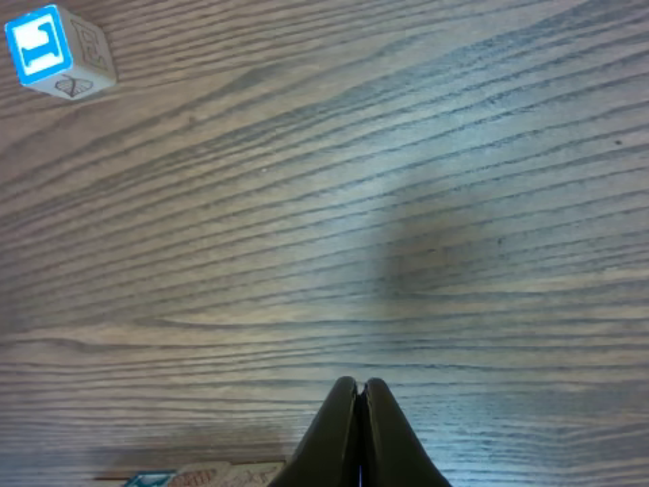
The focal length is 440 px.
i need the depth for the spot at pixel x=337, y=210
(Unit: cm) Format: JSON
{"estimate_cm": 21.5}
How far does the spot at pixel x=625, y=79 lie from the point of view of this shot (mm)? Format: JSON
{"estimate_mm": 178}
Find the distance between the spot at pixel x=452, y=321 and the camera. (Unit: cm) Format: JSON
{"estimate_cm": 20.6}
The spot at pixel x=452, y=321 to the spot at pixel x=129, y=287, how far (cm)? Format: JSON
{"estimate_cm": 17.3}
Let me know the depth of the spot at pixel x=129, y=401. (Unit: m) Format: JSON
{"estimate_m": 0.254}
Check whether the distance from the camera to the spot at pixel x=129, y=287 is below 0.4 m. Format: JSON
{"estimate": true}
